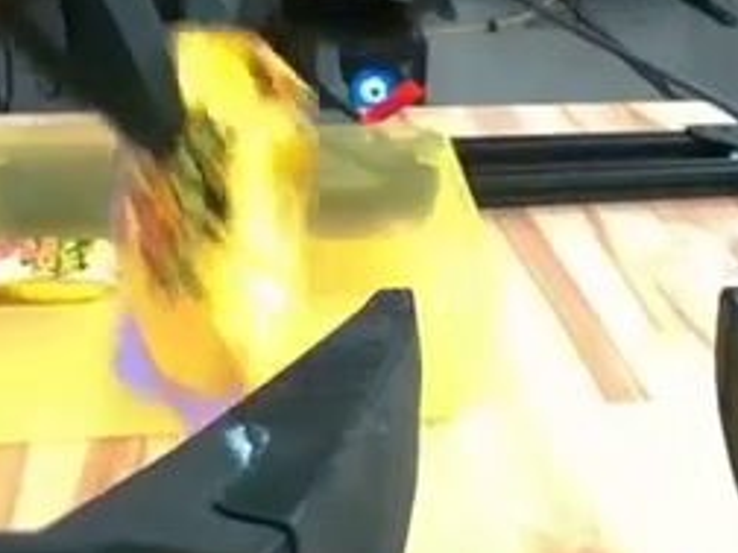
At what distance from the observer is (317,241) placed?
1.788ft

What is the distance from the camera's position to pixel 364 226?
0.559 m

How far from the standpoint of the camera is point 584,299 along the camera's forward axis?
20.04 inches

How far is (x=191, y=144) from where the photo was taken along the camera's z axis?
0.633 feet

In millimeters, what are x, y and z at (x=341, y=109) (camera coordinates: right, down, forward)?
(-16, -103, 587)

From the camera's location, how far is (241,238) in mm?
188

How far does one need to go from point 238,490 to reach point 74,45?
16.6 centimetres

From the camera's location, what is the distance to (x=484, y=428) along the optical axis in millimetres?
416

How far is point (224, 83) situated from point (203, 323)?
5.0 centimetres

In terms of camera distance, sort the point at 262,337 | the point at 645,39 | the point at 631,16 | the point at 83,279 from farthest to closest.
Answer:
the point at 631,16
the point at 645,39
the point at 83,279
the point at 262,337

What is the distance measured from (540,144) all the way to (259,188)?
48.7 cm

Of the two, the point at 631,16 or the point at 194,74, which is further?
the point at 631,16

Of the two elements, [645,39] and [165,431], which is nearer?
[165,431]

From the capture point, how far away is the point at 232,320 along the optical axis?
0.609 ft

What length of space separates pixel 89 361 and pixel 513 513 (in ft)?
0.569

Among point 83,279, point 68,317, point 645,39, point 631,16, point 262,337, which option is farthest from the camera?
point 631,16

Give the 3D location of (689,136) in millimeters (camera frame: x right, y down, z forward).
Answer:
(233, -102, 668)

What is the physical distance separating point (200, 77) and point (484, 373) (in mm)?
279

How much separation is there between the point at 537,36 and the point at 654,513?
3630 millimetres

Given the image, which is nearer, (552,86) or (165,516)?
(165,516)

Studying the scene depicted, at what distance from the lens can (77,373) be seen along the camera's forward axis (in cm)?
39.3

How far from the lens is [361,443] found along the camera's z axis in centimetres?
7.5

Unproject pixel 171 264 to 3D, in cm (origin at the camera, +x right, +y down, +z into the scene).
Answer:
(-3.8, -0.3, 19.3)
